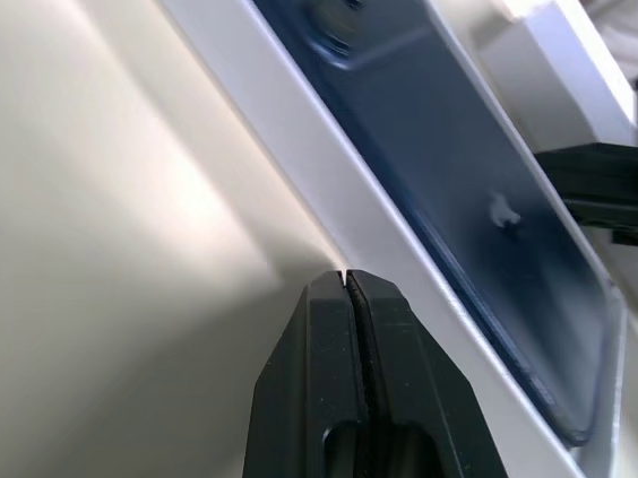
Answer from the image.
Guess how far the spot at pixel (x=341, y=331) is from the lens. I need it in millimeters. 69 mm.
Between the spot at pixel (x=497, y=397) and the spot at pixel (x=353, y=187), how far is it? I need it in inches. 2.2 in.
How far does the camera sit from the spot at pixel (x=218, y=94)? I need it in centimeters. 10.7 cm.
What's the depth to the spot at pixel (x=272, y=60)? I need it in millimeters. 92 mm.
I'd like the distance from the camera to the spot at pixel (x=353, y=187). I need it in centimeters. 9.5 cm.
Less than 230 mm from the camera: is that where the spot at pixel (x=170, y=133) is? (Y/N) Y.
